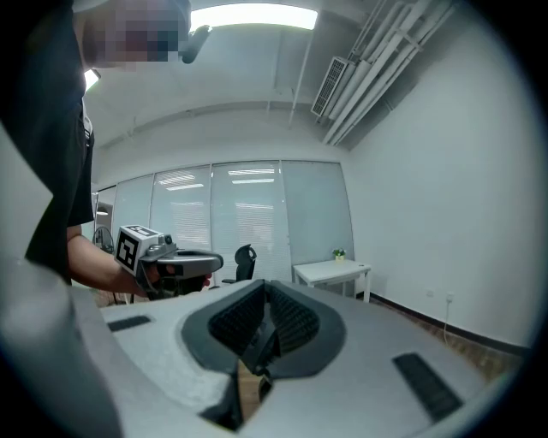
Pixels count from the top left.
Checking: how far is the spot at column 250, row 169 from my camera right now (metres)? 1.90 metres
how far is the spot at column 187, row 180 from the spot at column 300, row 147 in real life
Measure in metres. 1.94 metres
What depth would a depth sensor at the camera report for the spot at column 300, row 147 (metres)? 2.01 metres
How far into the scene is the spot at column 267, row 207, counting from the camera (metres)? 1.88 metres
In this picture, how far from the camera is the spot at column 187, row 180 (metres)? 1.78 metres
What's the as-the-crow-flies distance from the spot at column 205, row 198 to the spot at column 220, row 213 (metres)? 0.33 metres
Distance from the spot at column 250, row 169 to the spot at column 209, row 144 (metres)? 0.85 metres
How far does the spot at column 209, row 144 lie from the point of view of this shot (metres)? 1.84 metres
